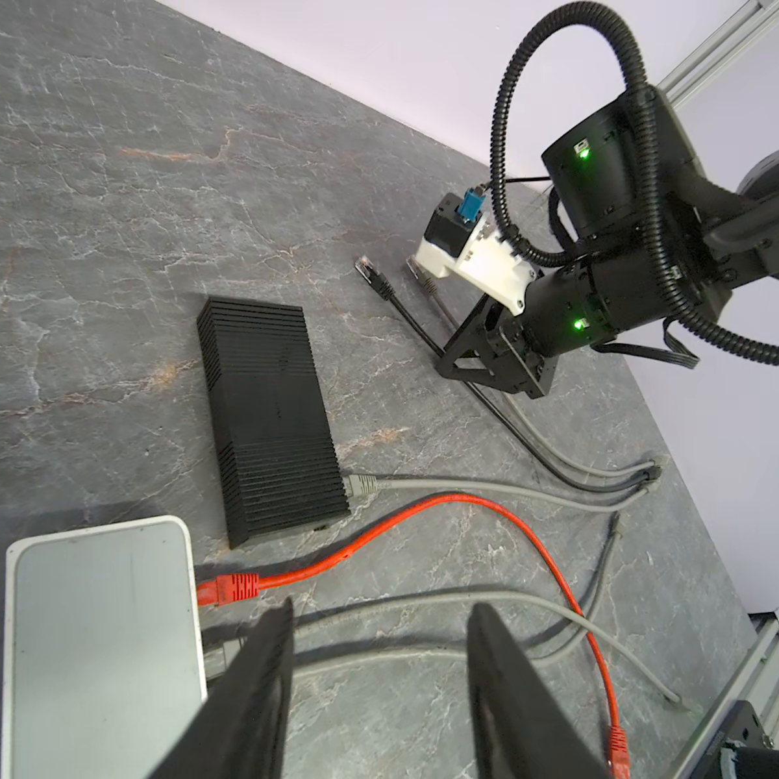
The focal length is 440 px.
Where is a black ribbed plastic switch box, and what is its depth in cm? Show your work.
Pixel: (267, 409)
Edges: (236, 299), (289, 528)
Span in pixels = √((289 − 236)² + (528 − 299)²) = 235 px
Physical span ≈ 13.8 cm
Depth = focal length × physical span ÷ span in pixels = 440 × 13.8 ÷ 235 = 25.8 cm
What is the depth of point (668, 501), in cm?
57.7
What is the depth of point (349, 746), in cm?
23.7
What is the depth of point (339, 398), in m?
0.33
